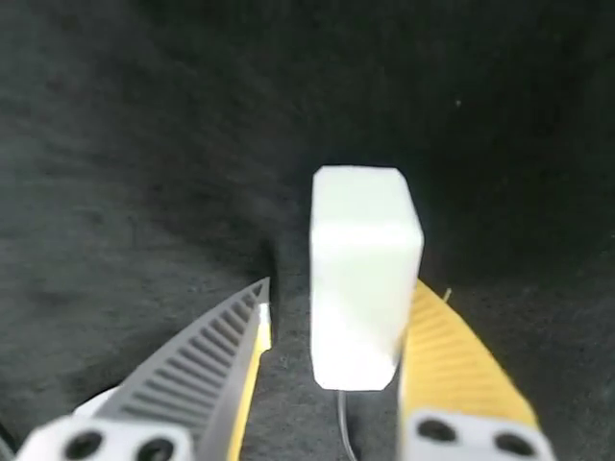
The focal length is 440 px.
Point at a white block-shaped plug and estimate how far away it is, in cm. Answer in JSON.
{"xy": [366, 235], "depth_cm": 8.2}
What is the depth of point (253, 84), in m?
0.096
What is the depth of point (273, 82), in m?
0.096
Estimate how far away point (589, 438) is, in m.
0.170
